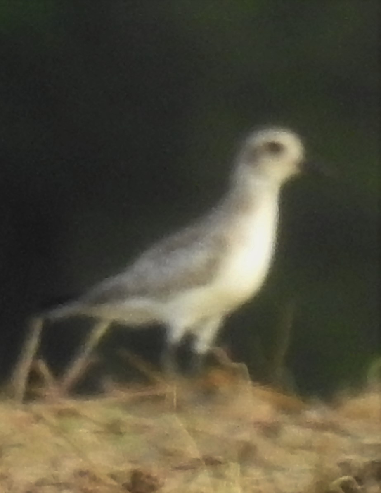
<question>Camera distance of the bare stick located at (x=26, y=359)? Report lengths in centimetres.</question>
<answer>80.9 cm</answer>
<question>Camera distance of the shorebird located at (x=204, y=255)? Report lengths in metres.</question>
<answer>0.829 m</answer>
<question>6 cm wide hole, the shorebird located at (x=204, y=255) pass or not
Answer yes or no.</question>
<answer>No</answer>
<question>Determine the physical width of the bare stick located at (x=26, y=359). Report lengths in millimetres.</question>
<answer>10 mm</answer>
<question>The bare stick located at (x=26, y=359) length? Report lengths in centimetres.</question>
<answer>6.8 cm</answer>
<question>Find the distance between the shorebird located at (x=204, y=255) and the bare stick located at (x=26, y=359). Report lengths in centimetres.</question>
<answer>16.6 cm</answer>
